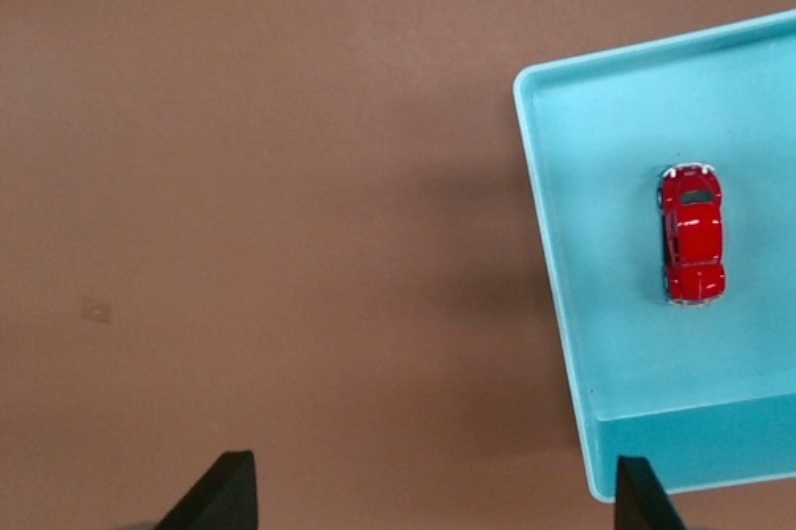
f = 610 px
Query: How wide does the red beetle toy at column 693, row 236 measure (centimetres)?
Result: 4.4 centimetres, roughly.
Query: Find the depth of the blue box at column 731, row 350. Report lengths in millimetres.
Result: Estimated at 520 millimetres.
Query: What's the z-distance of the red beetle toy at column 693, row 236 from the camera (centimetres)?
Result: The depth is 46.4 centimetres.
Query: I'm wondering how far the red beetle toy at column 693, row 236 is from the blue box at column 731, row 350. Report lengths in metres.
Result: Best guess: 0.122 metres.
